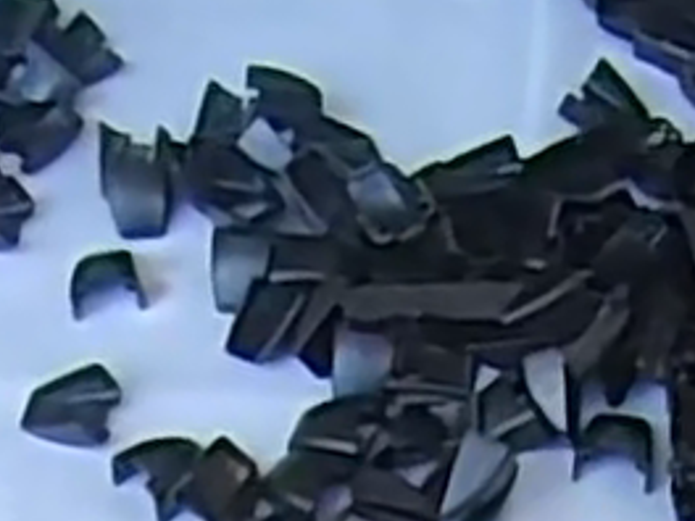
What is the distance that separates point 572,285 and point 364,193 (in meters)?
0.066

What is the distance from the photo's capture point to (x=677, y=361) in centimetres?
42.9

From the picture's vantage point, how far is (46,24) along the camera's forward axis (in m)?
0.541

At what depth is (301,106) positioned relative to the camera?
0.510 m

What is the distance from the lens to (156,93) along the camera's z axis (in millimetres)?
522

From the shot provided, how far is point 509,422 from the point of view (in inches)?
16.75

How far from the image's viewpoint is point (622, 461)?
0.422 meters

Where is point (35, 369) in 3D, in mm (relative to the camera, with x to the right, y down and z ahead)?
(-81, 29, 463)

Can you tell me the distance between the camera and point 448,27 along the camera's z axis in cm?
53.9

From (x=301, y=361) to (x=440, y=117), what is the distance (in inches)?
3.95

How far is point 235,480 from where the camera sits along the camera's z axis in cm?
43.0

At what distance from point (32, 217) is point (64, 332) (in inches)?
1.69

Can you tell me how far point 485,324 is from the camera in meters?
0.438

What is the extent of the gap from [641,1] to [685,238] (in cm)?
10.1

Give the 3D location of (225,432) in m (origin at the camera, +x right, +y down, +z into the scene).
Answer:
(-0.030, 0.043, 0.437)

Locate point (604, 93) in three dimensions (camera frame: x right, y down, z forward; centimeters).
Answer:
(7.4, -4.8, 50.6)
